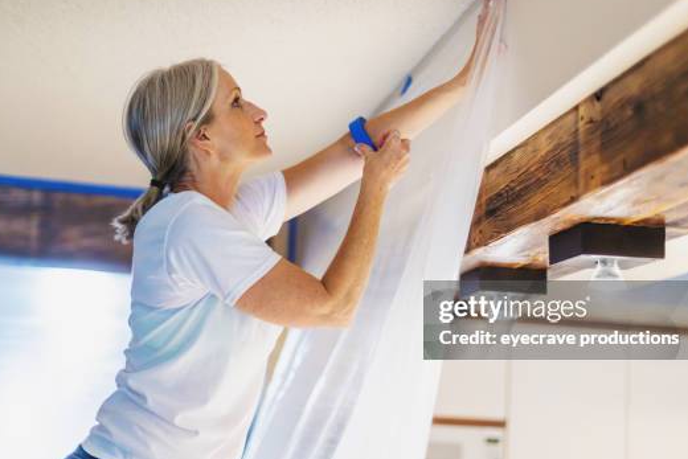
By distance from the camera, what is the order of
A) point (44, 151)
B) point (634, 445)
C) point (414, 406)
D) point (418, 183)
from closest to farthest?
point (414, 406) → point (418, 183) → point (44, 151) → point (634, 445)

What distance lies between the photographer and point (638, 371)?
4.04 metres

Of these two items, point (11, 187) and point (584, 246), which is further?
point (11, 187)

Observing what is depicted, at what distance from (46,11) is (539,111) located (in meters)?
1.20

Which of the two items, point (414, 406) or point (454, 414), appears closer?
point (414, 406)

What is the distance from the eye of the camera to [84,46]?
7.61 ft

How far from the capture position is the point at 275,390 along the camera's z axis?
7.01 feet

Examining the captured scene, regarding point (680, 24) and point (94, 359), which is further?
point (94, 359)

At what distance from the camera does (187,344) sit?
55.2 inches

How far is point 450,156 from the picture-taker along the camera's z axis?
171 centimetres

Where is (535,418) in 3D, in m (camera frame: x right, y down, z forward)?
(0.82, 0.81, 3.89)

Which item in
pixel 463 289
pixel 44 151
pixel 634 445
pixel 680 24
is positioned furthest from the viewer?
pixel 634 445

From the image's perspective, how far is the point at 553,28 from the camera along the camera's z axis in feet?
4.81

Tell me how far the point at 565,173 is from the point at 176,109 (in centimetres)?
66

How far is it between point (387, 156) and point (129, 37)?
104 cm

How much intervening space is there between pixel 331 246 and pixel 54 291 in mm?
1456

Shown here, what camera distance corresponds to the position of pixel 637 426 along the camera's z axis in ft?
13.0

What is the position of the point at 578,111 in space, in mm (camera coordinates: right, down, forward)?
(386, -194, 1487)

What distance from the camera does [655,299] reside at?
10.7ft

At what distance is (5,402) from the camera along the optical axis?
358 centimetres

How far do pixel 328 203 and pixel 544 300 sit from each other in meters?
0.81

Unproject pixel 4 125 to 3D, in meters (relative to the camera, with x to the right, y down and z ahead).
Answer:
(-1.12, -0.35, 3.00)

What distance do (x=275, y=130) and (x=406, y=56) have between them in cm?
77
